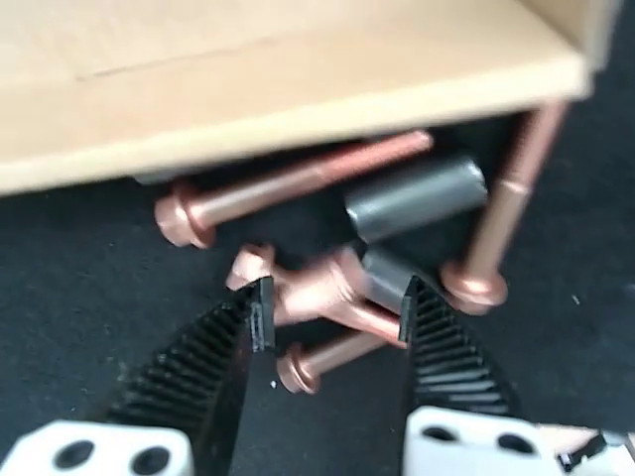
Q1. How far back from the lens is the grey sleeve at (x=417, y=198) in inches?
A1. ~4.6 inches.

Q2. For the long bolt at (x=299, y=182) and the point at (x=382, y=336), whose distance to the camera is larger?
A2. The point at (x=382, y=336).

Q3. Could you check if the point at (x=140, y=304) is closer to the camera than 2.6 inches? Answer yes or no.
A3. No.

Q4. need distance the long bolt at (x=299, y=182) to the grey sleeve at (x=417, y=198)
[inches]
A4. ~1.2 inches.

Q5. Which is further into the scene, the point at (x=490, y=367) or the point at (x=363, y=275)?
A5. The point at (x=363, y=275).

